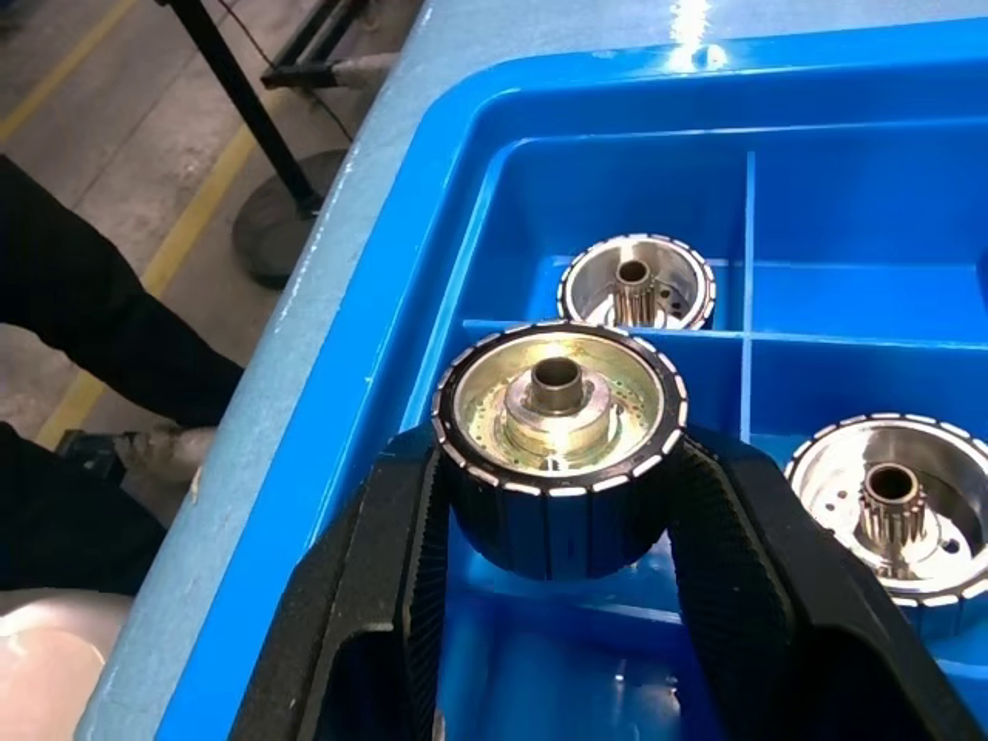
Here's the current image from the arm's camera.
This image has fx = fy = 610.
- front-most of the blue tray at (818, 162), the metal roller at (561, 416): metal roller
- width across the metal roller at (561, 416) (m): 0.030
